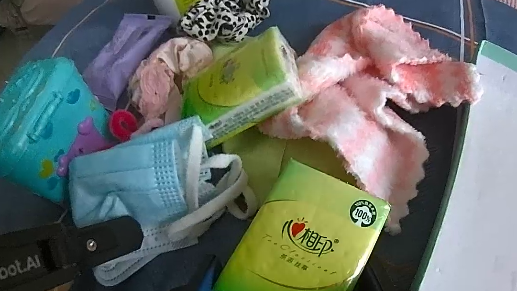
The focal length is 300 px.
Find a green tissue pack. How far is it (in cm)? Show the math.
Pixel: (301, 252)
Opposite edges: (250, 224), (358, 279)
Size in the image = sqrt((358 - 250)**2 + (279 - 224)**2) = 121 px
True size ~ 4.4 cm
Distance from the camera = focal length * true size / size in the image = 300 * 4.4 / 121 = 10.9 cm
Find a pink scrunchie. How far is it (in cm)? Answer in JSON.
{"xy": [166, 70], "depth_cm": 16.2}
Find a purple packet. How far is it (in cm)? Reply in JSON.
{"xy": [123, 56], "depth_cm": 20.4}
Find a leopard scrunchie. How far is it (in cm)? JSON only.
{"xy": [229, 11], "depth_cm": 17.6}
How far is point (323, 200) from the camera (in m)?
0.11
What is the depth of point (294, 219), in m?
0.11
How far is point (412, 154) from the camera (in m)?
0.14
